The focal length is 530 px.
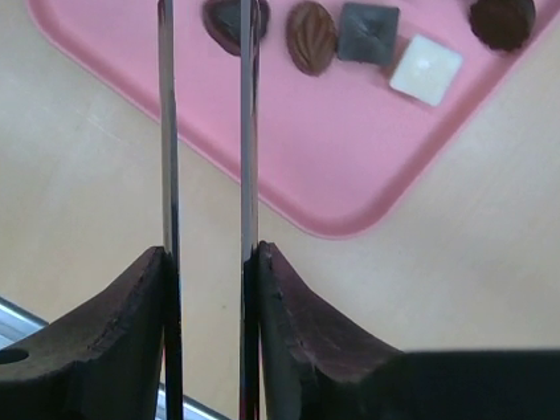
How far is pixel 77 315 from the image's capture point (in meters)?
0.092

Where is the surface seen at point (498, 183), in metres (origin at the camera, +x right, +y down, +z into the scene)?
(0.116, -0.014, 0.290)

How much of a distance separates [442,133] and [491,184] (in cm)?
4.2

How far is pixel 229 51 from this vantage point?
25.4 centimetres

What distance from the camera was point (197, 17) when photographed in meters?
0.252

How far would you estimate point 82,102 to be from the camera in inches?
10.20

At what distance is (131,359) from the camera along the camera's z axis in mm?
85

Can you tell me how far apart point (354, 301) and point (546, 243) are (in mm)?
110

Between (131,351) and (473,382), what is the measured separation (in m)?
0.064

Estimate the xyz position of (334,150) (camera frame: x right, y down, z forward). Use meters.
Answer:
(0.028, -0.031, 0.276)

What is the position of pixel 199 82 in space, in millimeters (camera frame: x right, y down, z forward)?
(-41, -64, 260)

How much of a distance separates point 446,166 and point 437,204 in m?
0.021

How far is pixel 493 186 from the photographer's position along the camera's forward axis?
29.0 centimetres

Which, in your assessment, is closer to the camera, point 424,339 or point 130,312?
point 130,312

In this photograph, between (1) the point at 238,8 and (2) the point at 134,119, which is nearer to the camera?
(1) the point at 238,8

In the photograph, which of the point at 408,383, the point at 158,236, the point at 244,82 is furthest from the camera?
the point at 158,236

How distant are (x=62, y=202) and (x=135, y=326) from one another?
0.208 metres

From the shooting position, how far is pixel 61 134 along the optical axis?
263mm

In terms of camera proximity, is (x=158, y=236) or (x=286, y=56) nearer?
(x=286, y=56)

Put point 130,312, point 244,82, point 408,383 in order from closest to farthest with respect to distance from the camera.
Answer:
point 408,383 < point 130,312 < point 244,82

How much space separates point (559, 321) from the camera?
0.316 m

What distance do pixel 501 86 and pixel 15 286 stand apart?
0.283m

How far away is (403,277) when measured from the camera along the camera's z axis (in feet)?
0.986
